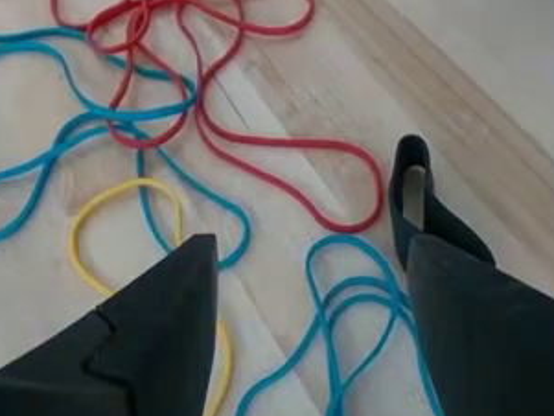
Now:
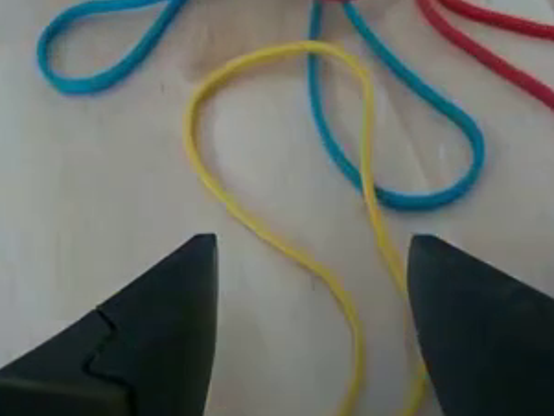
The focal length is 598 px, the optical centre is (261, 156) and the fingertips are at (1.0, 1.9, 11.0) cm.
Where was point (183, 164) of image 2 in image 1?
[74, 273]
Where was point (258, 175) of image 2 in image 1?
[123, 269]
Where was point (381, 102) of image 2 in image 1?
[187, 209]
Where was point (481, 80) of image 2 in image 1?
[244, 181]
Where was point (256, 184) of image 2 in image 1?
[121, 276]
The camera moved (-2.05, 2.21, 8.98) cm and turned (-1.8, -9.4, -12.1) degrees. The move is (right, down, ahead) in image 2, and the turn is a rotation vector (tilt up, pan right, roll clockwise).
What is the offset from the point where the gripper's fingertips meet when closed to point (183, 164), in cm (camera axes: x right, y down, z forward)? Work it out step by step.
Match in image 1: (74, 273)
Lens distortion: small
Corrected for the turn = (74, 273) rotated by (1.8, 9.4, 12.1) degrees = (160, 220)
Disparity in y = 220 − 164 = 56 px
Pixels from centre = 220 − 156 = 64 px
Depth = (focal length × move down − pixels from centre × move ahead) / disparity = (598 × 2.21 − 64 × 8.98) / 56 = (1321.58 − 574.72) / 56 = 746.86 / 56 = 13.3 cm
Right of the camera = (x − centre x) × depth / focal length = (183 − 261) × 13.3 / 598 = -1.7 cm
Down from the camera = (y − centre y) × depth / focal length = (164 − 156) × 13.3 / 598 = 0.2 cm
Offset = (right, down, depth) − fingertips = (-1.7, 0.2, 13.3) − (1.0, 1.9, 11.0) = (-2.7, -1.7, 2.3) cm
Between the fingers? no
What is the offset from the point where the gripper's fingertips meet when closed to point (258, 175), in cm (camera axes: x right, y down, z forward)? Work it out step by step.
Match in image 1: (123, 269)
Lens distortion: small
Corrected for the turn = (123, 269) rotated by (1.8, 9.4, 12.1) degrees = (205, 227)
Disparity in x = 205 − 258 = -53 px
Pixels from centre = 205 − 261 = -56 px
Depth = (focal length × move right − pixels from centre × move ahead) / disparity = (598 × (-2.05) − (-56) × 8.98) / (-53) = (-1225.9 − (-502.88)) / (-53) = -723.02 / (-53) = 13.6 cm
Right of the camera = (x − centre x) × depth / focal length = (258 − 261) × 13.6 / 598 = -0.1 cm
Down from the camera = (y − centre y) × depth / focal length = (175 − 156) × 13.6 / 598 = 0.4 cm
Offset = (right, down, depth) − fingertips = (-0.1, 0.4, 13.6) − (1.0, 1.9, 11.0) = (-1.1, -1.5, 2.6) cm
Between the fingers? no
